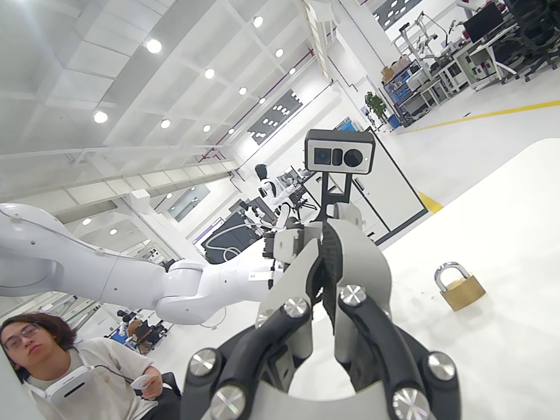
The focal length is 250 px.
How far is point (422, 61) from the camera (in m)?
5.123
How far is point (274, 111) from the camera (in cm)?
610.3
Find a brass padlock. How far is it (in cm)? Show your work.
Location: (466, 290)
Opposite edges: (442, 295), (469, 275)
Apparent span = sqrt((469 - 442)^2 + (295 - 275)^2) = 34 px
True span ≈ 4.2 cm
Depth = focal length * true span / apparent span = 250 * 4.2 / 34 = 30.9 cm
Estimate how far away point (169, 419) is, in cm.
95.0
